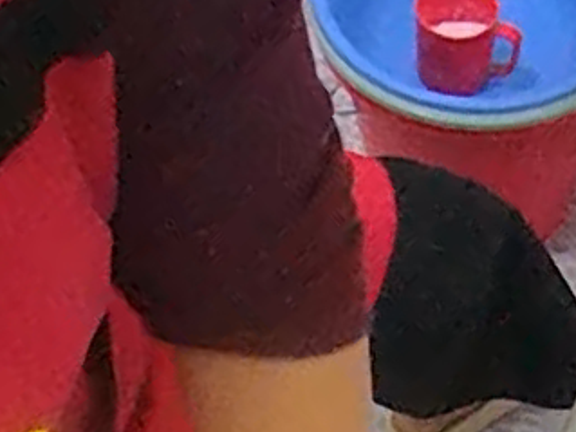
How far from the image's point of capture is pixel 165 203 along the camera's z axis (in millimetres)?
350

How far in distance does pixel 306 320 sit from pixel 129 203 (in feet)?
0.23

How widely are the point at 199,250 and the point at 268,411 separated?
0.09 metres

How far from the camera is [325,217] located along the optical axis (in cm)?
34.3

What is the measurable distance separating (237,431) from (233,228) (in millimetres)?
102

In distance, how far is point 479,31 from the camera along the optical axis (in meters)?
1.09

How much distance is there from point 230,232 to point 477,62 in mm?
787

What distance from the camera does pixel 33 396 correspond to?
30.2 centimetres

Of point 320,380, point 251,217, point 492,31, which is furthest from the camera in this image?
point 492,31

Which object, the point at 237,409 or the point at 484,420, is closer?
the point at 237,409

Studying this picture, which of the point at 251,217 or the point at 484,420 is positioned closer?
the point at 251,217

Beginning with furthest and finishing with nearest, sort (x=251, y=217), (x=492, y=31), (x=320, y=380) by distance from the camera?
1. (x=492, y=31)
2. (x=320, y=380)
3. (x=251, y=217)

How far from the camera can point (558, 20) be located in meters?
1.14

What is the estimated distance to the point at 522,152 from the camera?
1.28 m

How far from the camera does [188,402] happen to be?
1.360 ft

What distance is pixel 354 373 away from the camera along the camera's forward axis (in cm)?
40.7

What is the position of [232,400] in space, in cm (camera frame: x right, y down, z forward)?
(-2.2, 7.2, 41.1)

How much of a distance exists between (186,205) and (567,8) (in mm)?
877

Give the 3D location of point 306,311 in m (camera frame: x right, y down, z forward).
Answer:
(0.006, 0.032, 0.351)

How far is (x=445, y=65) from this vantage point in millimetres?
1083

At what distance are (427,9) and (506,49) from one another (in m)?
0.09

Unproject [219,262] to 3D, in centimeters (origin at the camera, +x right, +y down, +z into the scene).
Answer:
(-2.2, 1.6, 35.3)
